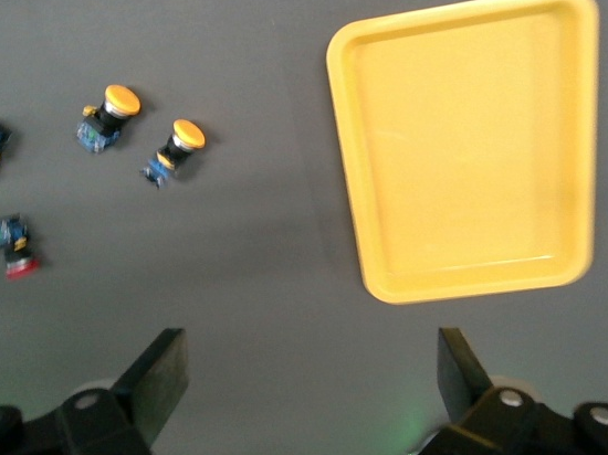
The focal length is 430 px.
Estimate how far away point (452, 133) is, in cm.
48.2
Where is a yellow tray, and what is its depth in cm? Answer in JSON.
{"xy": [465, 102], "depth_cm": 46.9}
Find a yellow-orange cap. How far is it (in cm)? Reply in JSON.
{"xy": [119, 96], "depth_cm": 47.4}
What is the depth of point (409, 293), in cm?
53.3
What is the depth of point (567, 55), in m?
0.439
